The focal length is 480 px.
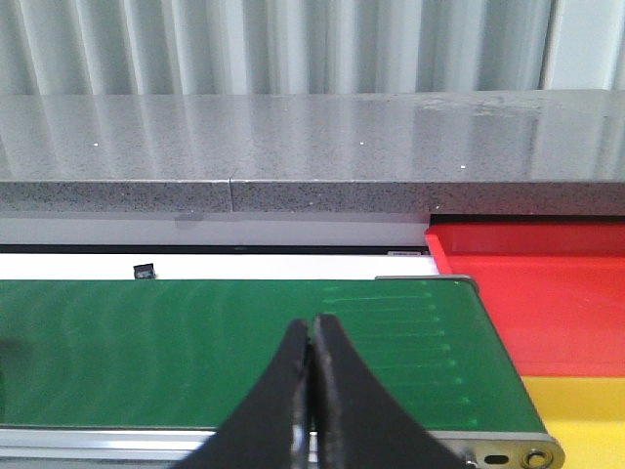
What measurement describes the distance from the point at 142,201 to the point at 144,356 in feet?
0.91

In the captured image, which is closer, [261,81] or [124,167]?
[124,167]

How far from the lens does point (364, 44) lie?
101.1 centimetres

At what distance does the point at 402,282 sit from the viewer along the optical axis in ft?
1.22

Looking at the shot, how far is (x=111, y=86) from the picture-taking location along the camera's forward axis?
1078 millimetres

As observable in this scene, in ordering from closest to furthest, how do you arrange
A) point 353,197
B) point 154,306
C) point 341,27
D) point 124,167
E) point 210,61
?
1. point 154,306
2. point 353,197
3. point 124,167
4. point 341,27
5. point 210,61

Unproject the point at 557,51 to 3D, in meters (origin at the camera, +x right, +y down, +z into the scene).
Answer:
(0.481, -0.333, 0.940)

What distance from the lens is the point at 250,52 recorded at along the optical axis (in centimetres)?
104.1

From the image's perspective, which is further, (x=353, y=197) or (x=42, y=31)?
(x=42, y=31)

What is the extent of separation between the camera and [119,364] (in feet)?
0.97

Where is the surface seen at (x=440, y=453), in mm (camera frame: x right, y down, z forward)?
(17, 30, 64)

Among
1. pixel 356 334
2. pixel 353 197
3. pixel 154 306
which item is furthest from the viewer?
pixel 353 197

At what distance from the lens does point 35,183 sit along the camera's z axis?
1.789ft

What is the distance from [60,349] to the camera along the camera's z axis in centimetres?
31.2

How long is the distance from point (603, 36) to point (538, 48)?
0.11 m

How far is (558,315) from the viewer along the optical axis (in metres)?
0.44

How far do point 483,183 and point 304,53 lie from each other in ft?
2.13

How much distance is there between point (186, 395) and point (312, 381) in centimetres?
19.8

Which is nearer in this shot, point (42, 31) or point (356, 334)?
point (356, 334)

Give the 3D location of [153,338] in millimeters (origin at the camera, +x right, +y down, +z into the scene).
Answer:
(-102, 76, 319)

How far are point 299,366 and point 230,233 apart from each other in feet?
1.60

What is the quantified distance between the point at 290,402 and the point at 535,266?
1.672 ft

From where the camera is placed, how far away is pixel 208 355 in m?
0.30
